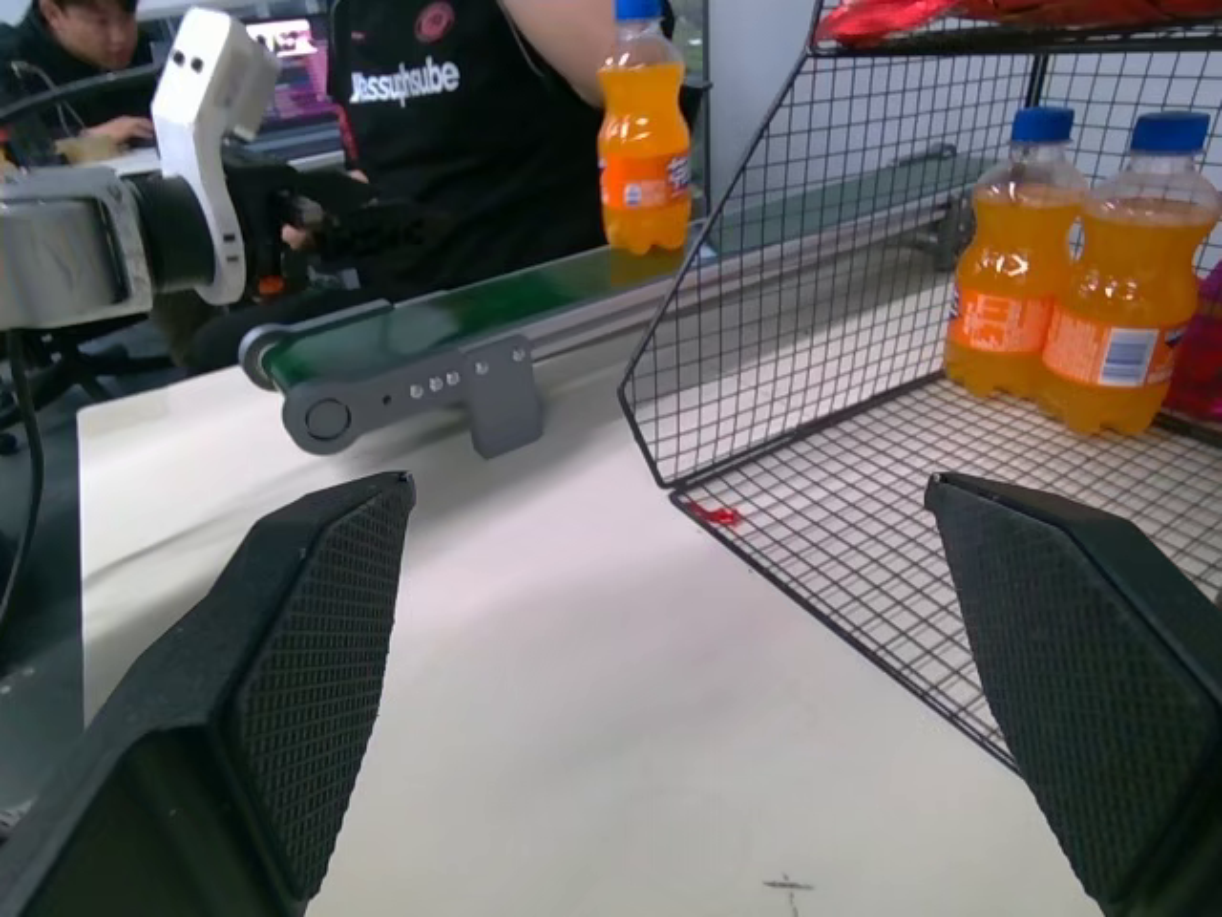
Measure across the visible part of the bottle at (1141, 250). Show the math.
True size ≈ 15.6 cm
Edge pixels: (1091, 433), (1180, 111)
Apparent size = √((1180 − 1091)² + (433 − 111)²) = 334 px
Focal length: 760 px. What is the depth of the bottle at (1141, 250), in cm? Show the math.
Distance = focal length × true size ÷ apparent size = 760 × 15.6 ÷ 334 = 35.5 cm
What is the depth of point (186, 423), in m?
0.533
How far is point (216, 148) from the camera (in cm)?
31.8
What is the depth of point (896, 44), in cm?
28.5
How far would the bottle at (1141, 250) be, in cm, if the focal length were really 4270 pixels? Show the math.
Distance = focal length × true size ÷ apparent size = 4270 × 15.6 ÷ 334 = 199.4 cm
